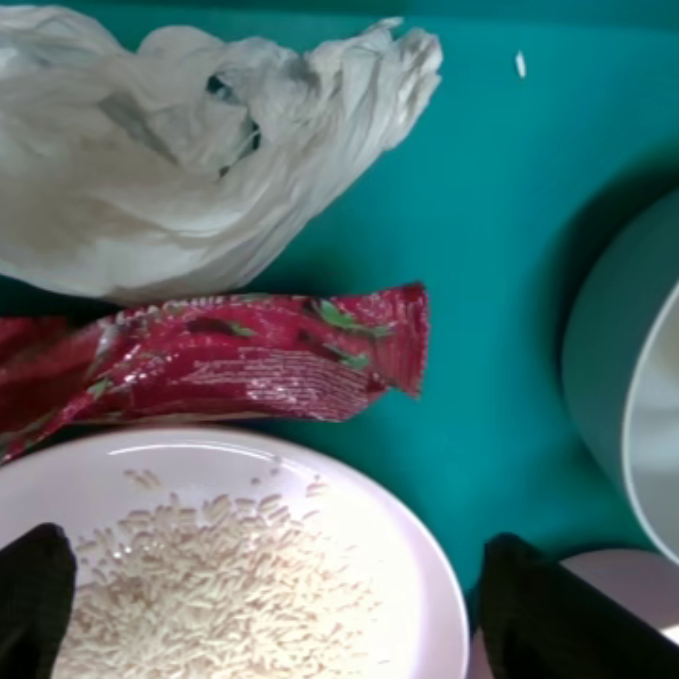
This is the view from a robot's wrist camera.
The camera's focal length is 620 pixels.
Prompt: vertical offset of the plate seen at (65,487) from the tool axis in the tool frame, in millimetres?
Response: Down: 38 mm.

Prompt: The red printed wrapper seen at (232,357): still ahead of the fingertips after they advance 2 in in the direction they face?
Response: Yes.

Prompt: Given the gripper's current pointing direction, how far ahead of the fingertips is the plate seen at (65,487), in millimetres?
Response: About 63 mm.

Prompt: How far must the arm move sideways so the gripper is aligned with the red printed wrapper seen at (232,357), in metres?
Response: Left: 0.011 m.

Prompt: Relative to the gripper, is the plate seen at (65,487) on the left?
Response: Yes.

